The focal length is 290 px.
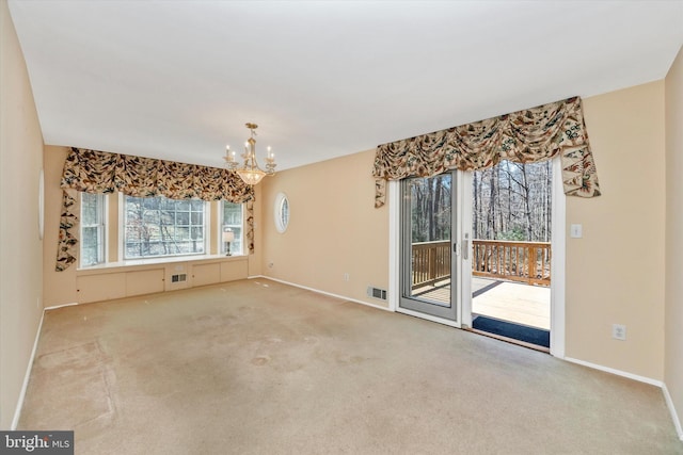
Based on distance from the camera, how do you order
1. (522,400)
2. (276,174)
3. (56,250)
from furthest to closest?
1. (276,174)
2. (56,250)
3. (522,400)

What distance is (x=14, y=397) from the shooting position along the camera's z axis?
72.4 inches

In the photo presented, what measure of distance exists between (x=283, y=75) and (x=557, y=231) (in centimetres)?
289

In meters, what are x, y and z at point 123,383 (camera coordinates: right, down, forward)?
(-1.76, 1.25, 2.35)

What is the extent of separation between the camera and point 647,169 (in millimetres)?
2389

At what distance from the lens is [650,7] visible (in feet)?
5.19

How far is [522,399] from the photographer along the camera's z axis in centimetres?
216

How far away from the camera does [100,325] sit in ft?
11.9

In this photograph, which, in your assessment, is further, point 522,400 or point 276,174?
point 276,174

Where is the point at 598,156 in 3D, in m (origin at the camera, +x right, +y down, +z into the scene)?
(2.29, -0.64, 2.60)

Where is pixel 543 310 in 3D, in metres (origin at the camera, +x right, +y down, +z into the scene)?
(2.95, 1.22, 4.26)

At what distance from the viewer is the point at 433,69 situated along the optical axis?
2230 mm

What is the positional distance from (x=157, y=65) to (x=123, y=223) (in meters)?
4.07

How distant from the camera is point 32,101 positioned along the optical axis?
2.73 m

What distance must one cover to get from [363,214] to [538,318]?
281 centimetres

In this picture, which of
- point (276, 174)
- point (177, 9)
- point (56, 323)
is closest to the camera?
point (177, 9)

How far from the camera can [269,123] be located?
3367mm

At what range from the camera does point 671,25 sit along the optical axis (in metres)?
1.72

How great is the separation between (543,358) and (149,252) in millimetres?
6289

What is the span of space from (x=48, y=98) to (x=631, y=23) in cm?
463

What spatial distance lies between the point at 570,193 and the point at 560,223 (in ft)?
0.95

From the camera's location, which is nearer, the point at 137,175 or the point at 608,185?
the point at 608,185

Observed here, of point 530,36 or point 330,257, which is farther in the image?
point 330,257
